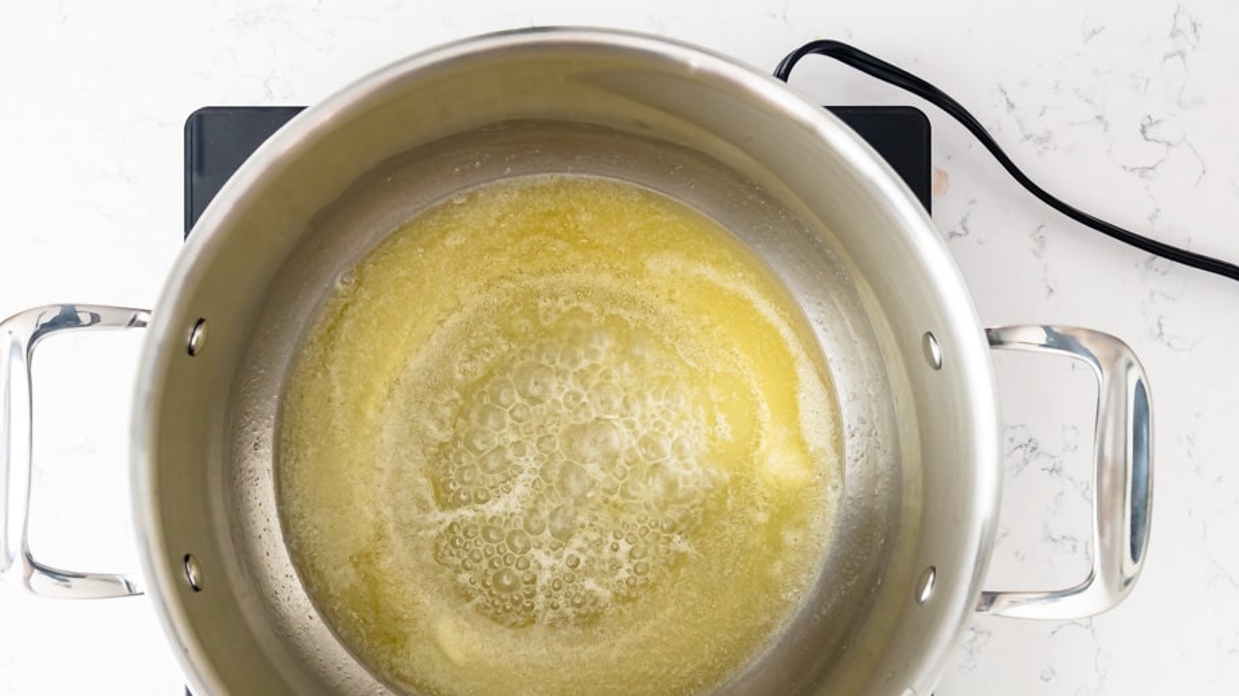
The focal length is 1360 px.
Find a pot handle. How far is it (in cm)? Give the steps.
Location: (15, 451)
Edge pixels: (28, 309), (28, 589)
Apparent size = 589 - 309 = 280 px
Physical size ≈ 8.9 cm
Distance = focal length * physical size / apparent size = 1360 * 8.9 / 280 = 43.2 cm
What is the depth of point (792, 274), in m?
0.530
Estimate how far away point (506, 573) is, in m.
0.535
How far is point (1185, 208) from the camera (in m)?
0.533
